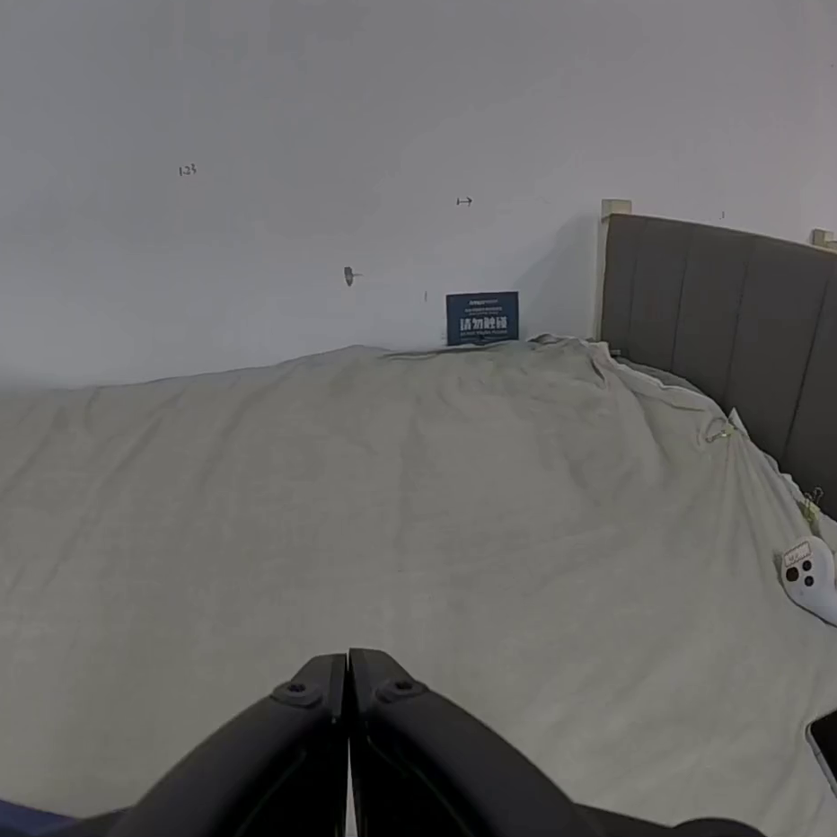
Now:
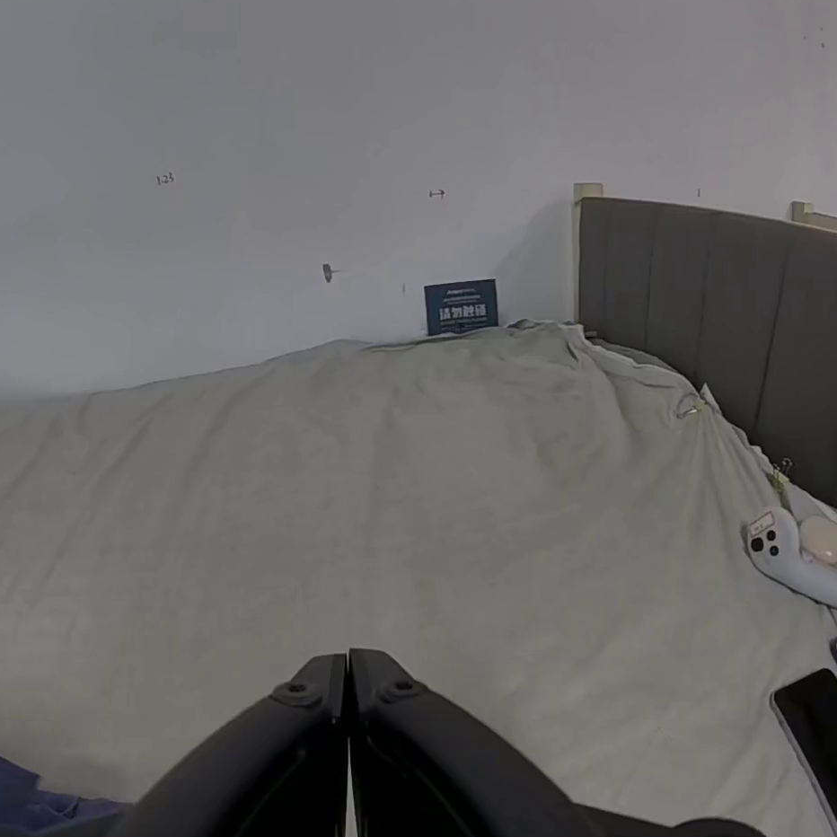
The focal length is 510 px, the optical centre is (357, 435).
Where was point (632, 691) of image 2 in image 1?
[674, 722]
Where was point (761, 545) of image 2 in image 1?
[795, 575]
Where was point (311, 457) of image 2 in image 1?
[333, 465]
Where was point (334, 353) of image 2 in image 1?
[352, 358]
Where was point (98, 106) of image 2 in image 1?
[122, 92]
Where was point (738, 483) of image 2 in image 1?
[770, 511]
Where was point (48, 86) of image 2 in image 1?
[73, 69]
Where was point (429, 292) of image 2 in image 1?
[451, 301]
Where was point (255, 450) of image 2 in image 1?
[273, 455]
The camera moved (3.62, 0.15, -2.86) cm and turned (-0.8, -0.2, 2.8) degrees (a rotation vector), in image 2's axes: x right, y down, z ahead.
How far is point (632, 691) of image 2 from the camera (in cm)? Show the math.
Match in image 1: (674, 722)
Lens distortion: too large to triangulate
Depth by eye ~ 32.8 cm
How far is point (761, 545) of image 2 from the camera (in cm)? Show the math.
Match in image 1: (795, 575)
Lens distortion: too large to triangulate
Depth by eye ~ 39.0 cm
